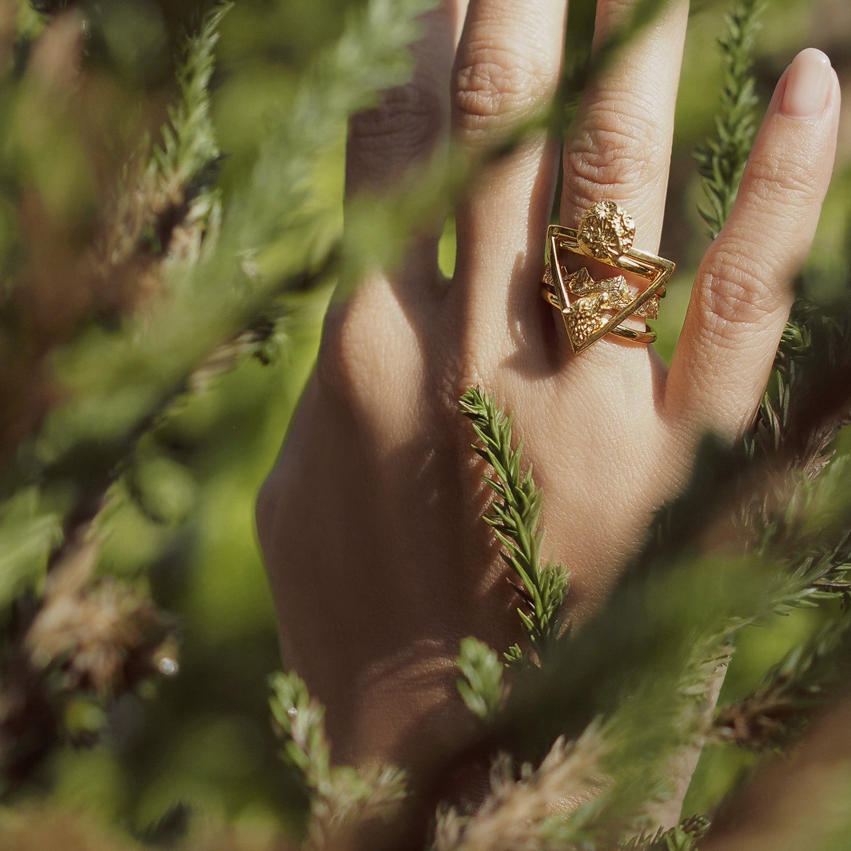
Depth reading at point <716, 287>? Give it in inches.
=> 8.1 in
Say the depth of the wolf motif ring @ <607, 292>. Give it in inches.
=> 7.9 in
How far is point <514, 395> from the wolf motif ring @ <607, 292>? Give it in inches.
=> 1.0 in
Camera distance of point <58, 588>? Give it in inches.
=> 5.5 in
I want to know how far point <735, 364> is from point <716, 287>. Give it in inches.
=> 0.5 in
